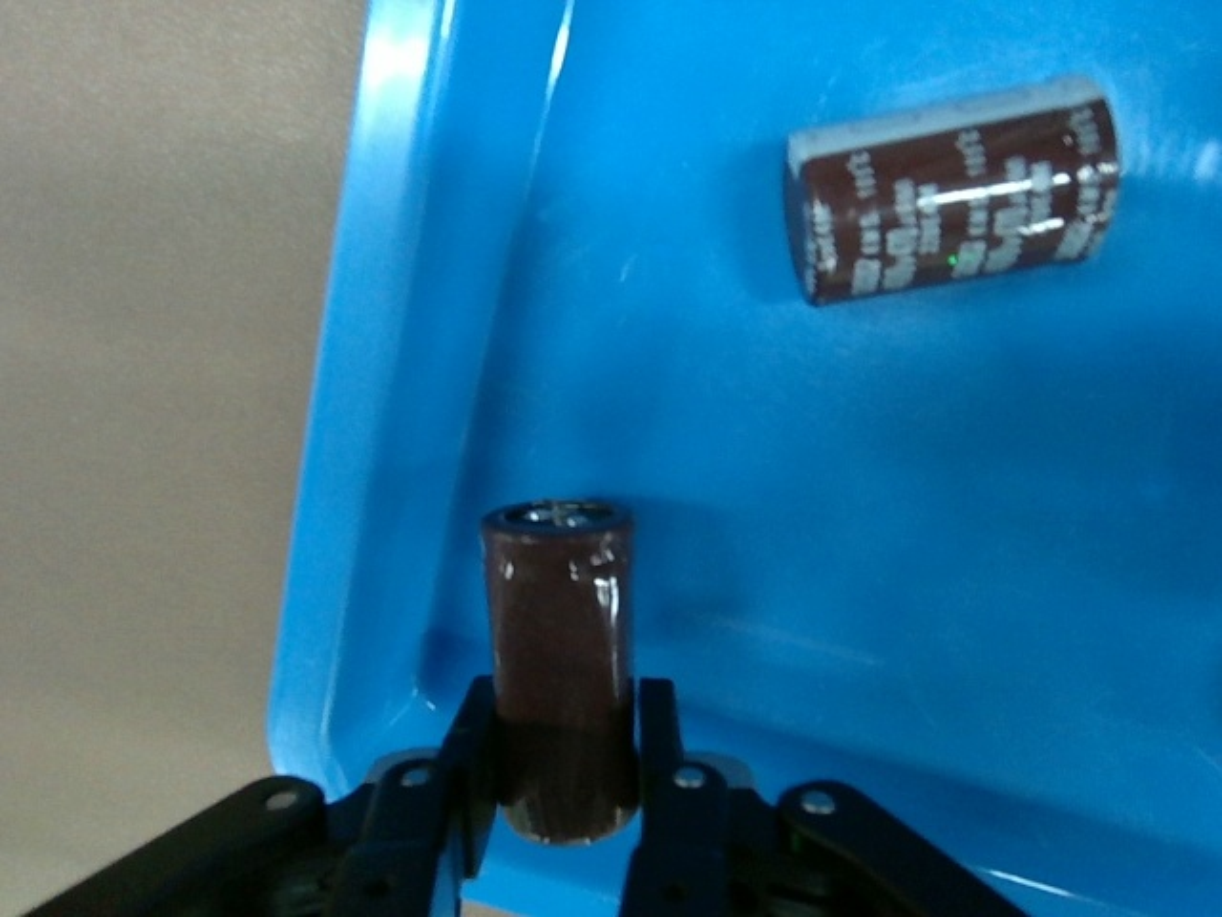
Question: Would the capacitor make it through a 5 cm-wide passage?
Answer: yes

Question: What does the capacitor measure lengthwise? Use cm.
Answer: 6.5 cm

